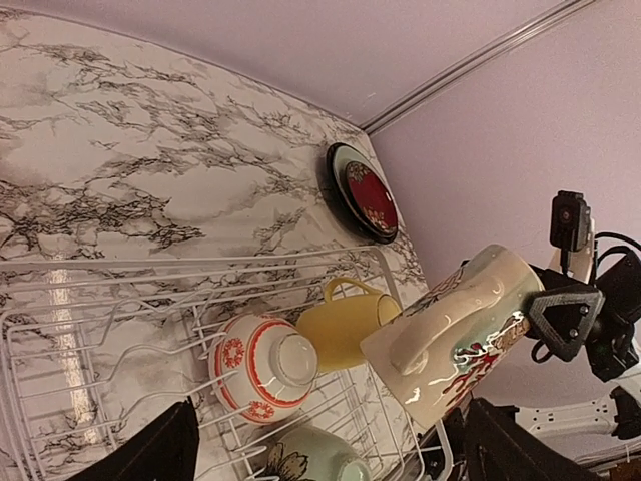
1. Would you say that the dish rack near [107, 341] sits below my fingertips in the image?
No.
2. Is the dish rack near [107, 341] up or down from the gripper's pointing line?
In the gripper's own frame, the vertical direction toward the dish rack near [107, 341] is down.
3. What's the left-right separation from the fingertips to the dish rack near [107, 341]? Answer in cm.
Approximately 18.9 centimeters to the left.
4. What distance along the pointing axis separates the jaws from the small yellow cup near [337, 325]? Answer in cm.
Still 20.9 centimeters.
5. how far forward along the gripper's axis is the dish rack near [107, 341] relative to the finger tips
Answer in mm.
Close to 121 millimeters.
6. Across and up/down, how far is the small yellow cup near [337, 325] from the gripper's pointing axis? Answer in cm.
Move 0.8 centimeters to the right and 12.3 centimeters down.
